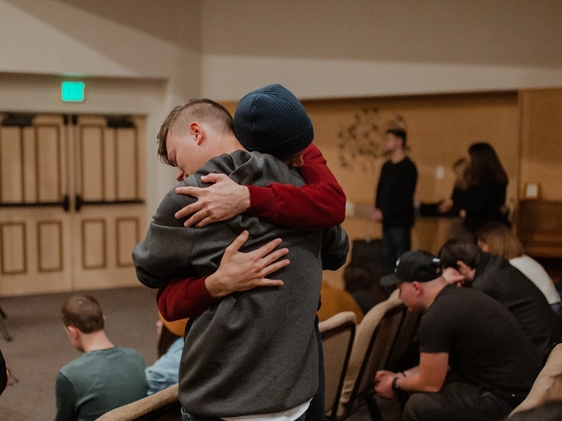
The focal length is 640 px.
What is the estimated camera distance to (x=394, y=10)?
240 inches

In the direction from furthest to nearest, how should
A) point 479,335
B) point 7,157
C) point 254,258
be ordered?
point 7,157 > point 479,335 > point 254,258

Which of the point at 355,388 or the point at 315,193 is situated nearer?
the point at 315,193

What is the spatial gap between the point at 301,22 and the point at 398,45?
1.14m

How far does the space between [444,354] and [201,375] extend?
1.41 m

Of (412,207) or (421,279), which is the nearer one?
(421,279)

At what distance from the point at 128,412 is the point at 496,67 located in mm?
5032

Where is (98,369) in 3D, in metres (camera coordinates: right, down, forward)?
(-0.63, 0.55, 2.20)

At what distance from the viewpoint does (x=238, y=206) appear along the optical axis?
1222 millimetres

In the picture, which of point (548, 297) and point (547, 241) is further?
point (547, 241)

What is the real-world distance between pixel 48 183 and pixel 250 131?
587 centimetres

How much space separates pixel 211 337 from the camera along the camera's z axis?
1.24m

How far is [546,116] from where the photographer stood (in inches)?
211

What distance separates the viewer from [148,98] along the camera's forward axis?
6977 mm

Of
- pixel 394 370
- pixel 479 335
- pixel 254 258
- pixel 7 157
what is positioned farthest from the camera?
pixel 7 157

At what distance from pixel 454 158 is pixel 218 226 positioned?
17.6 ft

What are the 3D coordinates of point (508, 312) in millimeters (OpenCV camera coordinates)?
(869, 390, 2467)

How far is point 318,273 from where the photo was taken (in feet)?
4.48

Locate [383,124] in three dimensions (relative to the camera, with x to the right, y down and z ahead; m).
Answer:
(1.06, -0.89, 6.67)

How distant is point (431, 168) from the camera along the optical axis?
646 centimetres

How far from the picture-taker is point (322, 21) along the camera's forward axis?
6.58 meters

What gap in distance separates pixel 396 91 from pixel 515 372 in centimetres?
420

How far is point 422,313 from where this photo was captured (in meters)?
3.29
